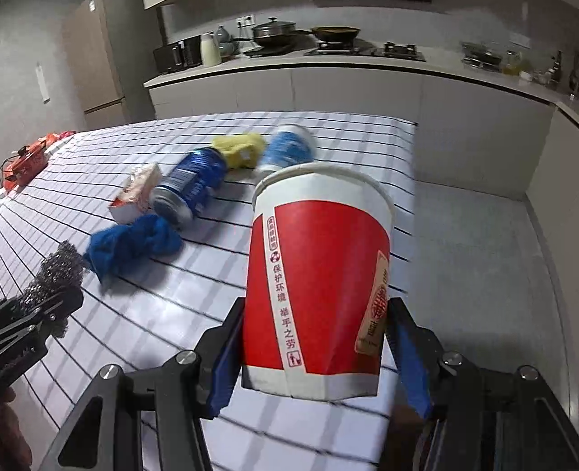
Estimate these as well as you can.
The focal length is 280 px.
### Give me the difference in range between pixel 146,136 and pixel 480,444, the first being farther. Roughly is fine. Reply in plain English.
With pixel 480,444 set to zero depth, pixel 146,136 sits at 578 millimetres.

### What's the z-distance of pixel 361,144 from the camera? Roughly is fine. Reply in plain English.
From where the picture was taken, pixel 361,144 is about 420 millimetres away.

### What is the distance between the camera and pixel 448,243? Roughly is fine. Reply in plain English.
In camera coordinates, pixel 448,243 has a depth of 1293 millimetres.

### Which lies at the greater depth: pixel 114,154 or pixel 176,317? Reply in plain English.
Between pixel 114,154 and pixel 176,317, the object deeper in the scene is pixel 114,154.

### In this picture, how far from the camera is pixel 183,237? Roughly is fine. Reply in plain English.
Pixel 183,237 lies at roughly 314 millimetres from the camera.

### Distance of pixel 480,444 relative to pixel 183,237? Roughly is fine. Reply in plain English.
Between pixel 183,237 and pixel 480,444, the distance is 327 millimetres.

